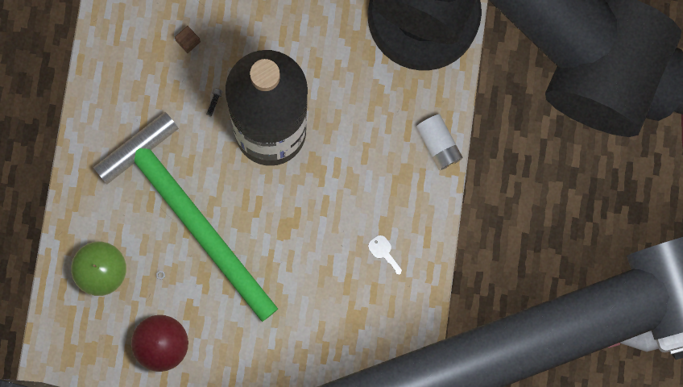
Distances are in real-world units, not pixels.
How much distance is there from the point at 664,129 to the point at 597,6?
4.304ft

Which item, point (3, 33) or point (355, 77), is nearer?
point (355, 77)

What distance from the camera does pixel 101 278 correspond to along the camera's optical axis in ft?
5.56

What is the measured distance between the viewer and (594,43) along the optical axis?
1465 mm

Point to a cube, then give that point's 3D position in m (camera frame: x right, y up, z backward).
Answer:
[187, 39], at (-0.188, 0.187, -1.773)

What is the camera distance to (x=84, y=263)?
1694mm

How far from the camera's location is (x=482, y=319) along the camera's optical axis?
2.67 meters

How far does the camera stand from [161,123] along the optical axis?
5.750 feet

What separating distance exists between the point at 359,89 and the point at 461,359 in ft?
2.00

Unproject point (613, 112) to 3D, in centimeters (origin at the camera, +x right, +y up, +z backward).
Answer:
(27.6, 8.2, -147.3)

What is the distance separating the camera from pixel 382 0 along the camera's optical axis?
160.9 centimetres

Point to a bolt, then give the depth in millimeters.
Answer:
[214,101], 1776 millimeters

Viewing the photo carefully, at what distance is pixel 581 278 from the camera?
2683mm

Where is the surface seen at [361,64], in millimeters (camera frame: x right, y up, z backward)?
(24, 160, -1798)

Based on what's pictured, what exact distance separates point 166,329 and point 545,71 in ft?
4.16

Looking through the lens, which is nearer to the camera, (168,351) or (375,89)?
(168,351)

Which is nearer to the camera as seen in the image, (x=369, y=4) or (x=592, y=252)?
(x=369, y=4)

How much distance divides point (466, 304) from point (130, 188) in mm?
1047

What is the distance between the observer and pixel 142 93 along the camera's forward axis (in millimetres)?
1784
